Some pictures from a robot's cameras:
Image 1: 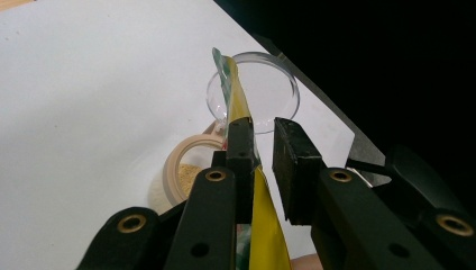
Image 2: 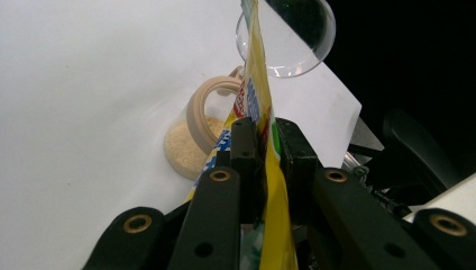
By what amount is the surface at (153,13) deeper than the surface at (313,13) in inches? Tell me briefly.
About 5.3 inches.
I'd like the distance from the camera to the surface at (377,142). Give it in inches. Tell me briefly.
About 55.7 inches from the camera.
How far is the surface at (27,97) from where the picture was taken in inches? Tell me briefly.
8.6 inches or so.
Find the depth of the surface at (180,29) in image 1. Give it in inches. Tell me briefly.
About 15.7 inches.
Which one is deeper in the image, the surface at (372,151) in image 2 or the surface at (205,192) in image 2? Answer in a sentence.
The surface at (372,151) in image 2 sits farther back.
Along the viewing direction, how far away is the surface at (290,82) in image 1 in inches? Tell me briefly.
7.5 inches, roughly.
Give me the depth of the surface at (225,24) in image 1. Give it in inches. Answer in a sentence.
The camera is 18.0 inches from the surface at (225,24) in image 1.
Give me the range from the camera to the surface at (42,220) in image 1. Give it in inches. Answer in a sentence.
The camera is 8.8 inches from the surface at (42,220) in image 1.
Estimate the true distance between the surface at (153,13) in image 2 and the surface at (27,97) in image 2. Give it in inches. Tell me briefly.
Close to 7.1 inches.
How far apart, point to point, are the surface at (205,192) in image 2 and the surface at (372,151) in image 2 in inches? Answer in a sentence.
The distance is about 58.6 inches.
